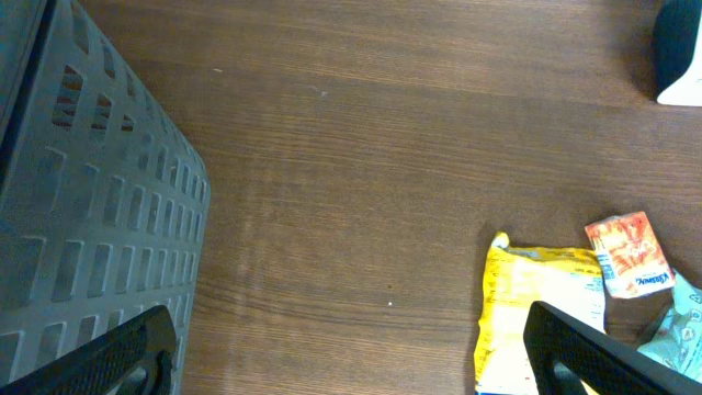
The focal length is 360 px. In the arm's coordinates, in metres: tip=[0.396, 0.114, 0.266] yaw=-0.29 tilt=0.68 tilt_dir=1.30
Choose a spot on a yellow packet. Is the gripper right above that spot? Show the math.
Yellow packet: pixel (550, 274)
Spot straight below the gripper: (354, 292)
Offset right in the picture ≈ 0.191 m
Offset up in the picture ≈ 0.018 m
Picture right, in the arm's axes = (cos(yaw), sin(yaw)) = (cos(-0.29), sin(-0.29)) = (0.958, -0.286)
Picture up, in the arm's axes = (-sin(yaw), cos(yaw)) = (0.286, 0.958)
Move = offset right * picture right + offset up * picture up = 0.191 * (0.958, -0.286) + 0.018 * (0.286, 0.958) = (0.188, -0.037) m
Goal = tip + move = (0.396, 0.114) + (0.188, -0.037) = (0.584, 0.077) m
Length of the move = sqrt(0.188^2 + (-0.037)^2) = 0.192 m
Lined up (within 0.02 m)? 0.192 >= 0.02, so no
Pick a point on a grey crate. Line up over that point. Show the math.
Grey crate: pixel (105, 195)
Spot straight below the gripper: (354, 292)
Offset right in the picture ≈ -0.137 m
Offset up in the picture ≈ 0.055 m
Picture right, in the arm's axes = (cos(yaw), sin(yaw)) = (cos(-0.29), sin(-0.29)) = (0.958, -0.286)
Picture up, in the arm's axes = (-sin(yaw), cos(yaw)) = (0.286, 0.958)
Move = offset right * picture right + offset up * picture up = -0.137 * (0.958, -0.286) + 0.055 * (0.286, 0.958) = (-0.116, 0.092) m
Goal = tip + move = (0.396, 0.114) + (-0.116, 0.092) = (0.280, 0.206) m
Length of the move = sqrt((-0.116)^2 + 0.092^2) = 0.148 m
Lined up to begin with (within 0.02 m)? 0.148 >= 0.02, so no
